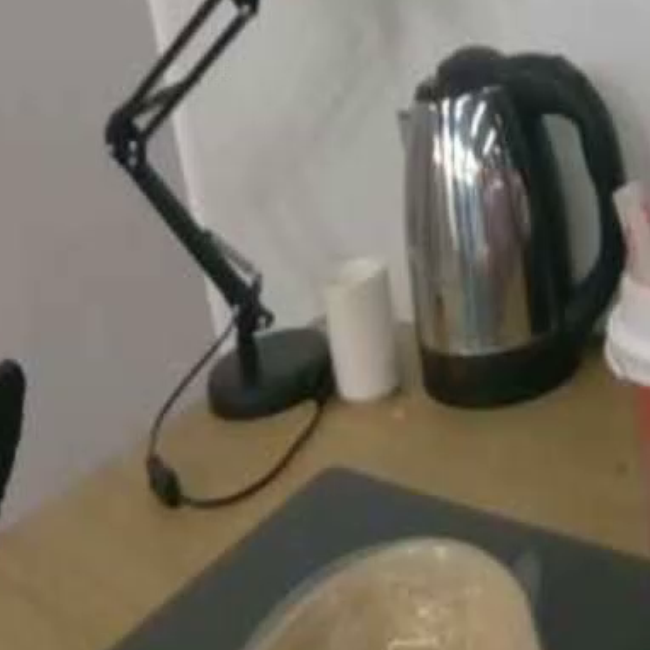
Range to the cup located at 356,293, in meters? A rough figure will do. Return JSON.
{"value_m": 0.80}

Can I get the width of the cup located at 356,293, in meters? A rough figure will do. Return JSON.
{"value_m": 0.07}

